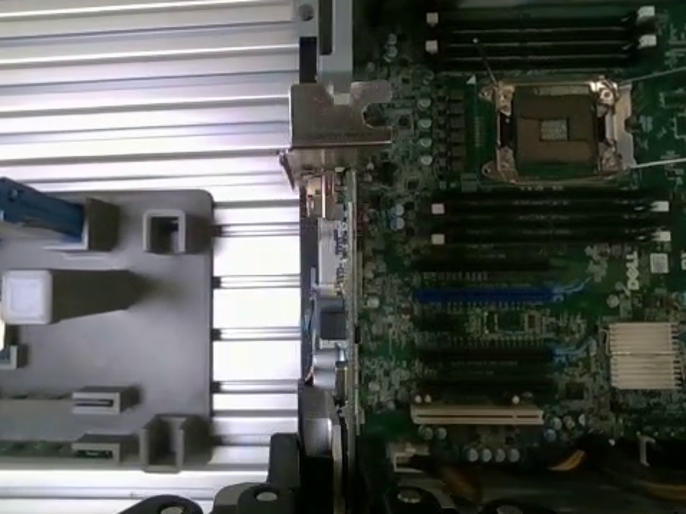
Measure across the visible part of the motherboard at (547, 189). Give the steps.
True size ≈ 31.6 cm
Edges: (547, 9), (547, 458)
Apparent size = 458 − 9 = 449 px
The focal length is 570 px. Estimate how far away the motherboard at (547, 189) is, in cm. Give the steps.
Depth = focal length × true size / apparent size = 570 × 31.6 / 449 = 40.1 cm
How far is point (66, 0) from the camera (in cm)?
46.0
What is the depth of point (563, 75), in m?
0.40
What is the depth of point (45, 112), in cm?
45.6
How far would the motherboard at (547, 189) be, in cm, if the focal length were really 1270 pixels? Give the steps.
Depth = focal length × true size / apparent size = 1270 × 31.6 / 449 = 89.4 cm
